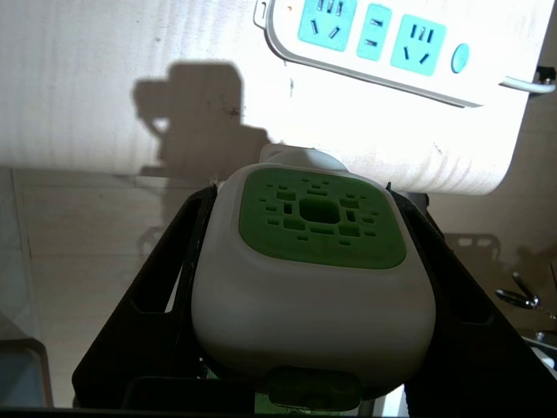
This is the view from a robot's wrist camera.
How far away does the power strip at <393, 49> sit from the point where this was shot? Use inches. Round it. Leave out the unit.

10

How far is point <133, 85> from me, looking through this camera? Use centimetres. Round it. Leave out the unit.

26

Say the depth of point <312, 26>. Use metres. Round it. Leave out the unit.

0.24

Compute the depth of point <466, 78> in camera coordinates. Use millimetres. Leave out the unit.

265

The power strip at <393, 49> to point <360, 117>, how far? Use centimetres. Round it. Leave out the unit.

5

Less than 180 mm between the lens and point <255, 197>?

Yes

